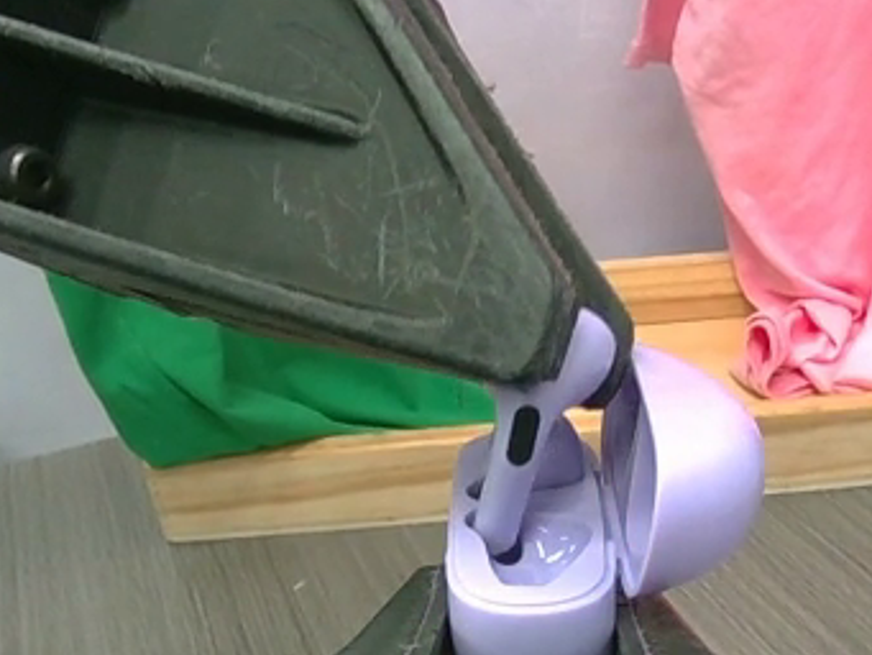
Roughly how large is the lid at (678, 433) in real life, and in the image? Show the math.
Physical size ≈ 2.8 cm
Edge pixels: (671, 356), (693, 577)
Apparent size = √((693 - 671)² + (577 - 356)²) = 222 px
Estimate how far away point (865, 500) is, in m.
0.54
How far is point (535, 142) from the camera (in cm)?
76.0
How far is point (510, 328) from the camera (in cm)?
11.1
